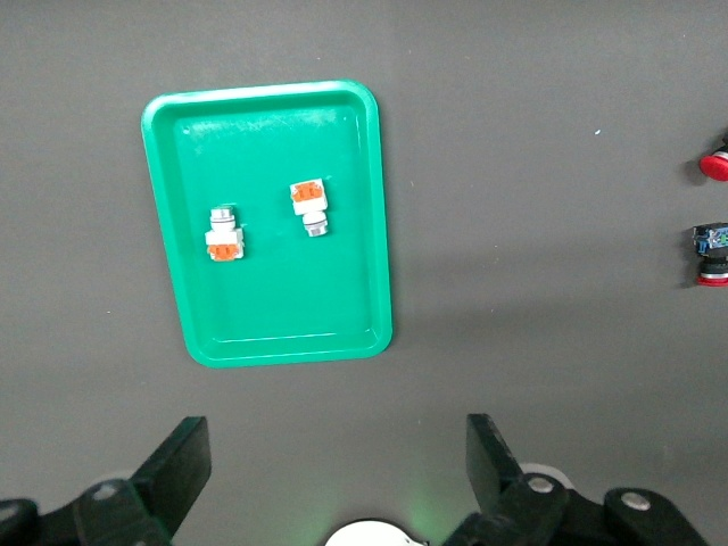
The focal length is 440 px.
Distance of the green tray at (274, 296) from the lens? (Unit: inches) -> approximately 22.4 inches
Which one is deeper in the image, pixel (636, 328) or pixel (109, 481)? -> pixel (636, 328)
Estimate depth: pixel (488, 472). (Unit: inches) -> approximately 4.8 inches
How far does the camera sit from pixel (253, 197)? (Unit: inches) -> approximately 21.1 inches
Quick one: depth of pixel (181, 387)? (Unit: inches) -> approximately 23.8 inches
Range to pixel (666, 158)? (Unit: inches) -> approximately 20.8 inches
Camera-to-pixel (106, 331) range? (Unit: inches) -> approximately 22.9 inches
